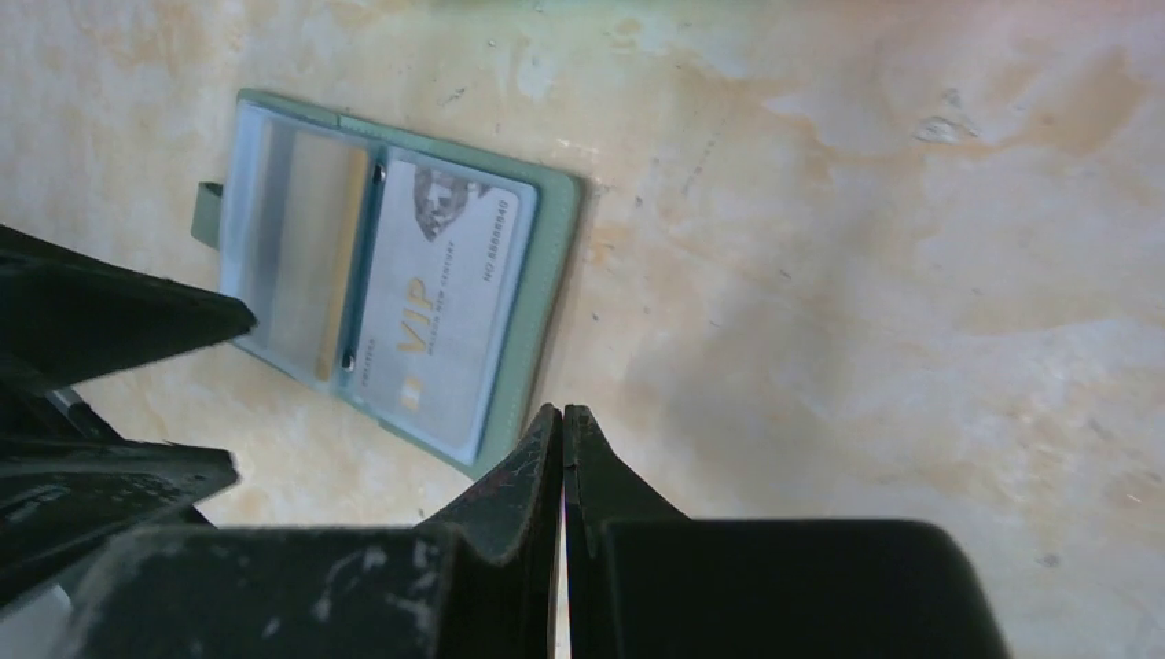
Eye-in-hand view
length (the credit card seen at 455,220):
9.1 cm.
